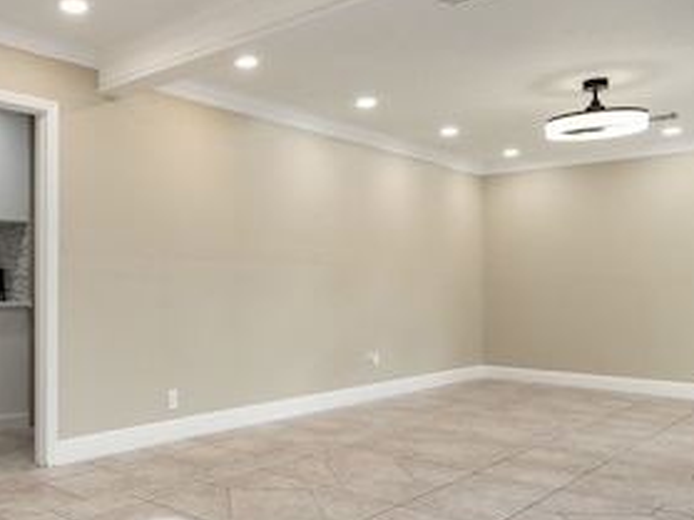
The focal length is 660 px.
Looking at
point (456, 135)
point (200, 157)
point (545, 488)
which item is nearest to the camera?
point (545, 488)

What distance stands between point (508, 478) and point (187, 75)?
10.2ft

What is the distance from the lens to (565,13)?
412cm

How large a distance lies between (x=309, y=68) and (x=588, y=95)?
243 centimetres

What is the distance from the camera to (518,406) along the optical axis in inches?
272

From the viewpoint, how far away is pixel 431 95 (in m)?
5.64

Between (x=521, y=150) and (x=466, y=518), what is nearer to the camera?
(x=466, y=518)

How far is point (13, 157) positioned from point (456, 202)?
532cm

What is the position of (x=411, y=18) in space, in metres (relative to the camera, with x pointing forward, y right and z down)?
(3.97, 0.31, -1.35)

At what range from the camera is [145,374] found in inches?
174

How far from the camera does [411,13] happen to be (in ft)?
12.8

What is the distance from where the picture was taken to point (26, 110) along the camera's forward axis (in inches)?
147

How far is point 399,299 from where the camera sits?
7.33 meters

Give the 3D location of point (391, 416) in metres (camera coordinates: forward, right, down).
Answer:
(6.04, 0.33, 1.37)

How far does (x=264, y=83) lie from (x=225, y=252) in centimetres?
132

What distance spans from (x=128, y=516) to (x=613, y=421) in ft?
15.1

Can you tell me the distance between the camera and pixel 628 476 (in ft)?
14.9

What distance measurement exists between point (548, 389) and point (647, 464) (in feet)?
10.5

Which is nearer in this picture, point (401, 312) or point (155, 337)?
point (155, 337)

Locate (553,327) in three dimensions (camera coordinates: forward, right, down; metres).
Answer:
(8.54, 2.24, 0.79)

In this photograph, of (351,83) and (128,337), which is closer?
(128,337)

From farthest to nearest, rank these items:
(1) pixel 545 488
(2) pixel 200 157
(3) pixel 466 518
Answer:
(2) pixel 200 157 → (1) pixel 545 488 → (3) pixel 466 518

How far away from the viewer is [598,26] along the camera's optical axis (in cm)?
436
